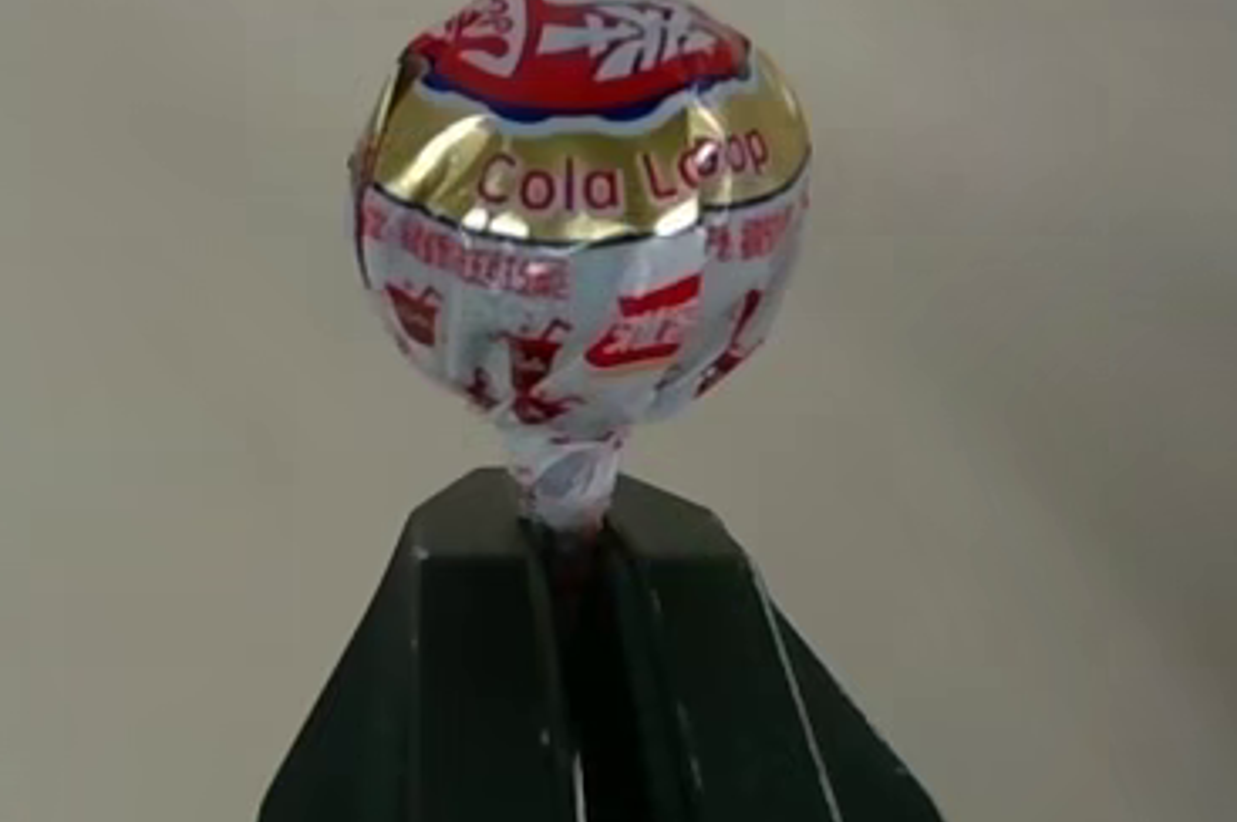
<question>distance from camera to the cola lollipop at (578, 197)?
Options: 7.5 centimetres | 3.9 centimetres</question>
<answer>7.5 centimetres</answer>
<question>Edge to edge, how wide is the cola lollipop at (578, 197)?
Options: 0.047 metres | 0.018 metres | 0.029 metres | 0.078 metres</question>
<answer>0.029 metres</answer>
